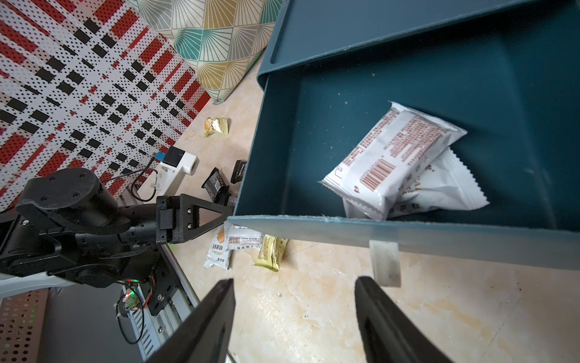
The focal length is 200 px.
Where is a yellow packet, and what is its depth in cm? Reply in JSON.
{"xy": [272, 248], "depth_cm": 32.3}
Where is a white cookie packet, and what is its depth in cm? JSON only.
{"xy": [446, 188], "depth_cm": 13.0}
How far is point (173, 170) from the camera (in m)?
0.333
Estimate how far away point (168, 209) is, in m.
0.293
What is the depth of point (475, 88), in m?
0.157
